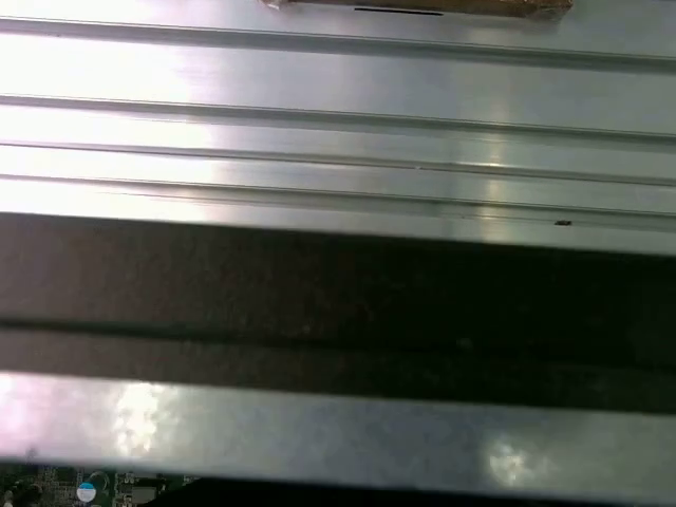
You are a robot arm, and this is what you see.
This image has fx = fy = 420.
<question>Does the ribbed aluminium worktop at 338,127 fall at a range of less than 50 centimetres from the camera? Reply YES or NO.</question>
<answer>YES</answer>
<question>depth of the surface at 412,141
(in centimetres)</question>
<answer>21 centimetres.</answer>
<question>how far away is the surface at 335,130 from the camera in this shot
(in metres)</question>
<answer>Maybe 0.21 metres.</answer>
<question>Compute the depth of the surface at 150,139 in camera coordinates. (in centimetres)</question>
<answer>Around 21 centimetres.</answer>
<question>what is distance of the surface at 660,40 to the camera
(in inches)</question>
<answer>Maybe 8 inches.</answer>
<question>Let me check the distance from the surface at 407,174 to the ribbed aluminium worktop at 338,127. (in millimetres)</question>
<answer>Estimated: 42 millimetres.</answer>
